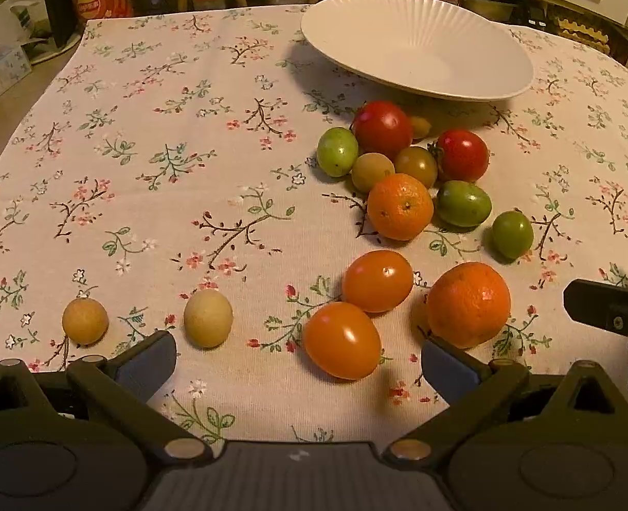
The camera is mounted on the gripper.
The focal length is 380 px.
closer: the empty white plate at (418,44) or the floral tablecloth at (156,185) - The floral tablecloth
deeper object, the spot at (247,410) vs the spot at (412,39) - The spot at (412,39)
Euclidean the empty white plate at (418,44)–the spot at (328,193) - 21.7 centimeters
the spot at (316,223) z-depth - 22.5 centimeters
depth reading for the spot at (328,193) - 23.6 centimeters
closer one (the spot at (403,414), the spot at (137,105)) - The spot at (403,414)
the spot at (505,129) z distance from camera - 27.0 centimeters
